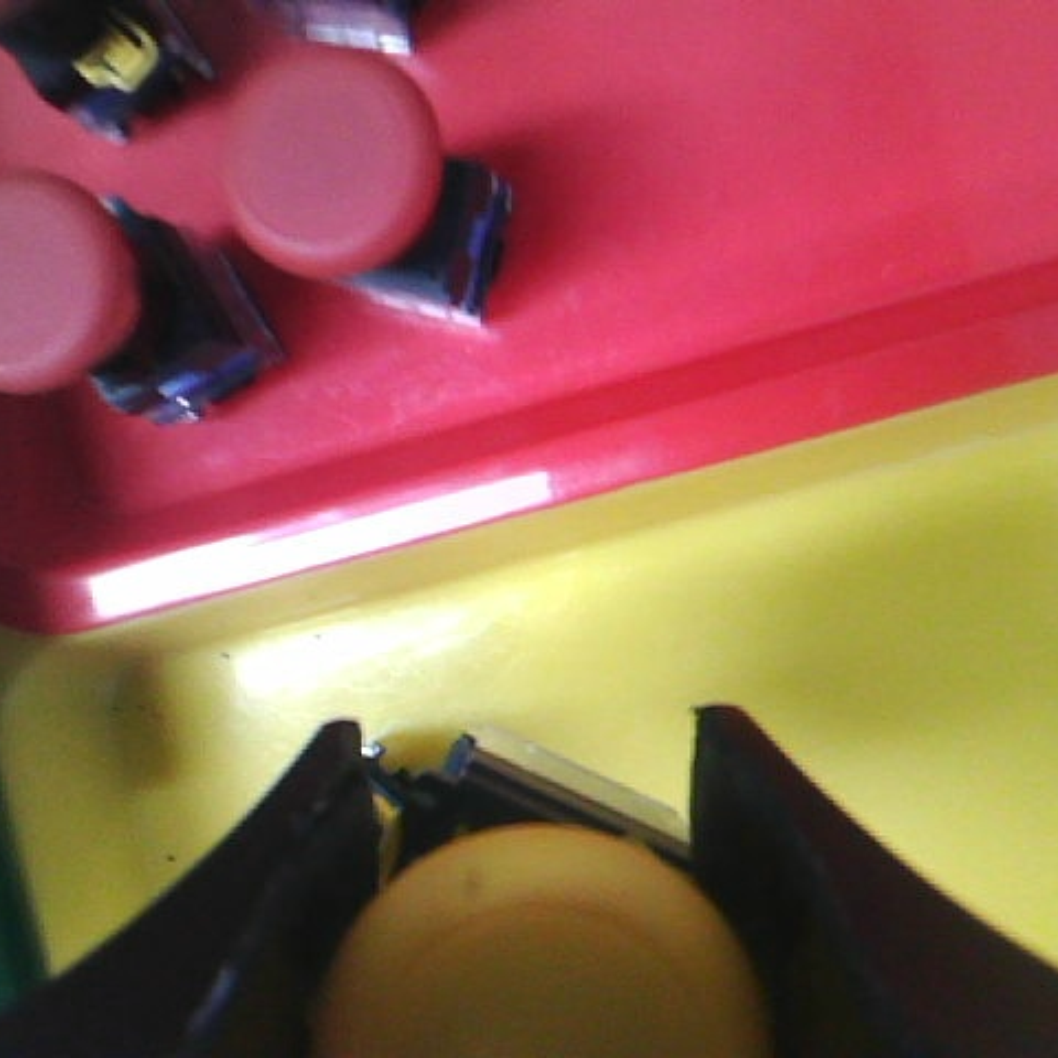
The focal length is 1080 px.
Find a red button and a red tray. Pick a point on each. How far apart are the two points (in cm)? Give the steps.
Red button: at (336, 142), depth ≈ 18.0 cm
Red tray: at (805, 219), depth ≈ 24.1 cm
Difference in the image plane ≈ 9.4 cm
Depth difference = 24.1 - 18.0 = 6.1 cm
Total distance = √(difference in the image plane² + depth difference²) = √(9.4² + 6.1²) = 11.2 cm
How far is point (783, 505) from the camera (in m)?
0.245
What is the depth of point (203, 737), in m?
0.264
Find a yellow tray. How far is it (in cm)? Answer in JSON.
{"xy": [966, 600], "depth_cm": 24.0}
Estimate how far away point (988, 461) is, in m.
0.239
